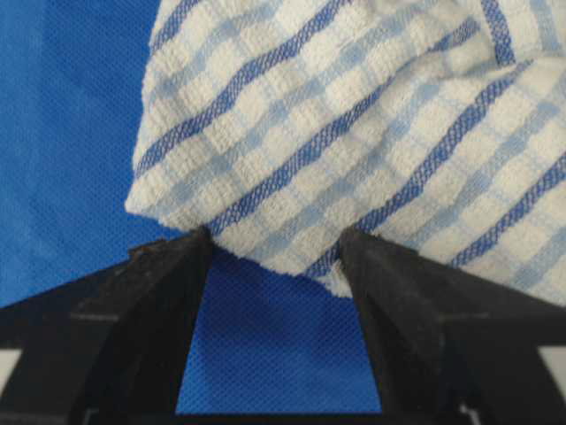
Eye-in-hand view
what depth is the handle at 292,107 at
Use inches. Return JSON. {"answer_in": null}
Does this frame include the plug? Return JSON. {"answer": false}
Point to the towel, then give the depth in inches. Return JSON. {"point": [354, 133], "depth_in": 6.3}
